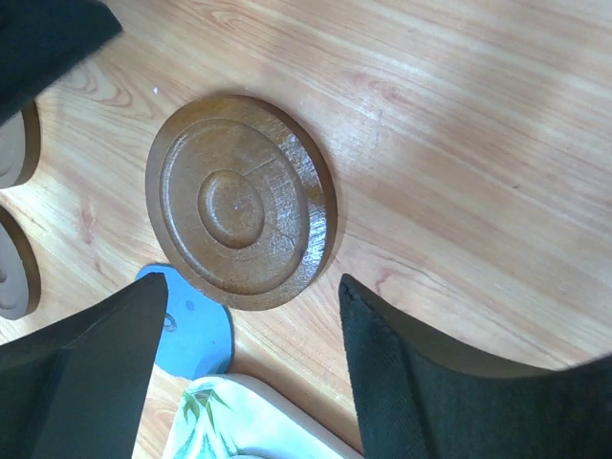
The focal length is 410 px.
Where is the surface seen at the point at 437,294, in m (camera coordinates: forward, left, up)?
(0.180, -0.055, -0.027)

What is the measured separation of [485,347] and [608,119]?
0.095m

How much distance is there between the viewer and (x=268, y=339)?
230mm

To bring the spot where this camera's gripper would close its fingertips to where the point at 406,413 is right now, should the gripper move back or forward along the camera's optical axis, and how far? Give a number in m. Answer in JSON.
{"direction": "back", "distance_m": 0.071}

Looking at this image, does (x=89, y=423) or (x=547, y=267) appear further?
(x=547, y=267)

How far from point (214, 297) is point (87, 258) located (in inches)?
4.66

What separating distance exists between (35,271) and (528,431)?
36.5cm

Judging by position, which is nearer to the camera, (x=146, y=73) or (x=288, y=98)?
(x=288, y=98)

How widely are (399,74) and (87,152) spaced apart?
198 millimetres

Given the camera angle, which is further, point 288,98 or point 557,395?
point 288,98

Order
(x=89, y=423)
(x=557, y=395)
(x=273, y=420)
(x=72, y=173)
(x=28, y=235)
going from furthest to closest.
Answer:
(x=28, y=235)
(x=72, y=173)
(x=273, y=420)
(x=89, y=423)
(x=557, y=395)

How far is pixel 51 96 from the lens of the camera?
0.250 metres

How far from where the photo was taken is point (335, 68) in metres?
0.169

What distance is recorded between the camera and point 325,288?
20.4 centimetres

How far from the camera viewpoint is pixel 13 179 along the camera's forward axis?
0.278 metres

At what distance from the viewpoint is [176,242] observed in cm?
23.4

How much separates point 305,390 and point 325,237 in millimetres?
95

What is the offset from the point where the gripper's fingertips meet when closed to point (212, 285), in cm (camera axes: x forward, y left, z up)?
(8.4, 3.3, -1.3)

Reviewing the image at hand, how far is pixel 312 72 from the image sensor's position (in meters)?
0.174

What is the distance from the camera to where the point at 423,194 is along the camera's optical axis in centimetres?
17.0

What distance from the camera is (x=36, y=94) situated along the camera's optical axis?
133 mm

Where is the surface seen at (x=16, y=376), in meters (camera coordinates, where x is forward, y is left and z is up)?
(0.057, 0.043, -0.022)

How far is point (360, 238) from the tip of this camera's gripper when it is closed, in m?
0.062

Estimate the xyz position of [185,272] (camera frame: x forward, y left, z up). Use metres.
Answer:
(0.236, 0.071, -0.025)

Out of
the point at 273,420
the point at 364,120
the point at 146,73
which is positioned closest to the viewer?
the point at 364,120

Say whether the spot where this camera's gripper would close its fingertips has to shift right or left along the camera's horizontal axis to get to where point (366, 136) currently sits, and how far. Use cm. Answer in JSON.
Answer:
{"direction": "right", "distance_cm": 4.5}

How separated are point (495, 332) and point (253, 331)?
0.122 metres
